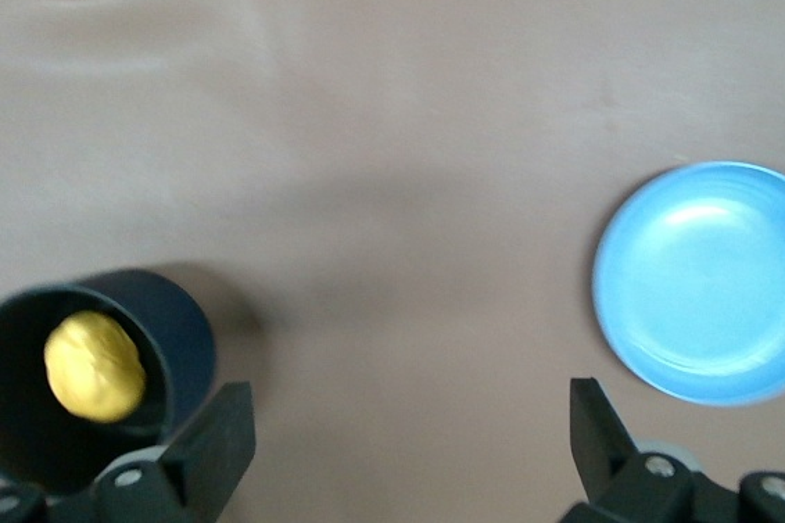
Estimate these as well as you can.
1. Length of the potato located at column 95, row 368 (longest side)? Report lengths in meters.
My estimate is 0.096 m.
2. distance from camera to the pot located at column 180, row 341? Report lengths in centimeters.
I'd say 42.7 cm.
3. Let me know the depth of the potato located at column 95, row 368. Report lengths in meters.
Estimated at 0.437 m.
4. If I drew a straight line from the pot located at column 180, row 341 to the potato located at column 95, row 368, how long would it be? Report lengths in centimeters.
That's roughly 8.1 cm.
